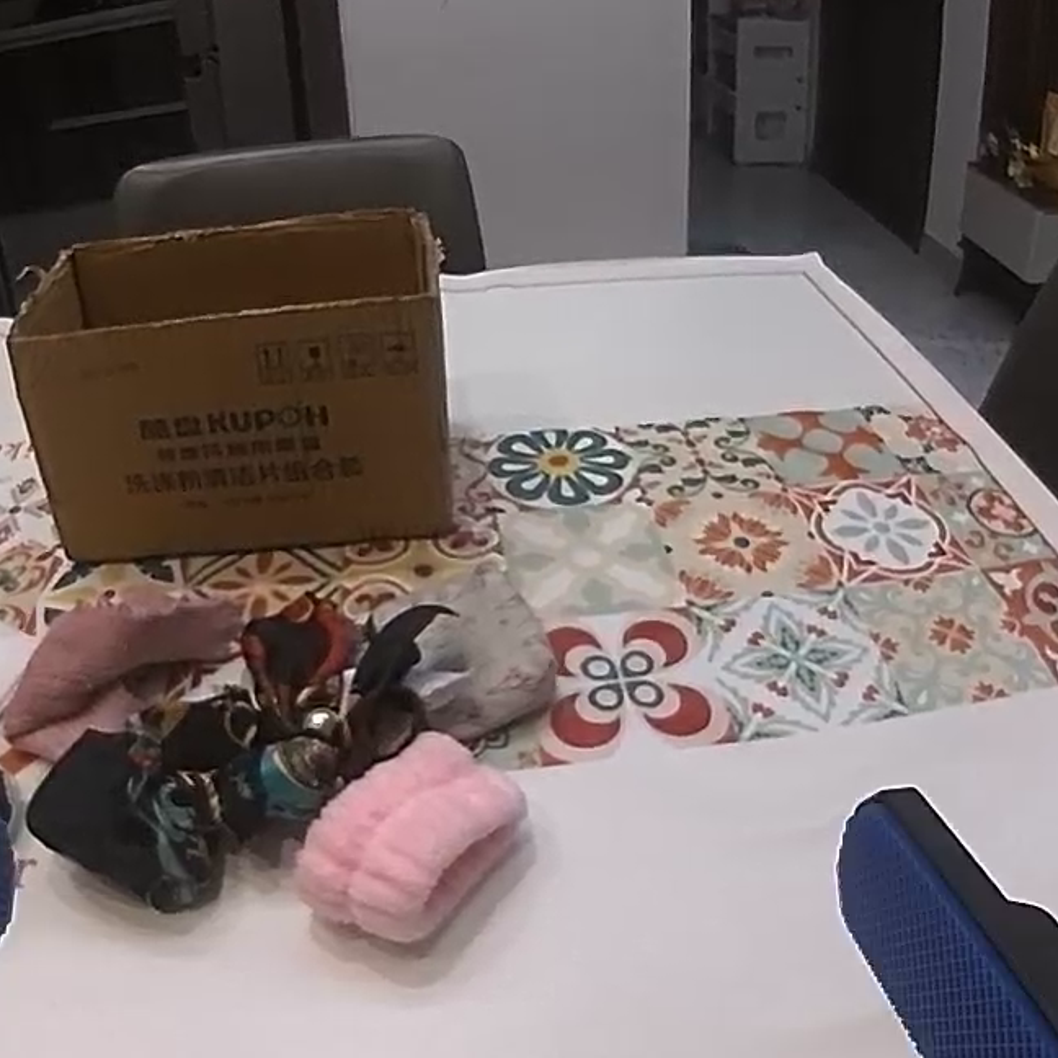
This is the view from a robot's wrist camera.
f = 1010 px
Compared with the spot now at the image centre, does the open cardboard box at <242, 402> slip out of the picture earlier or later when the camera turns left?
Later.

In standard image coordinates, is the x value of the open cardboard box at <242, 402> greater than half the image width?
No.

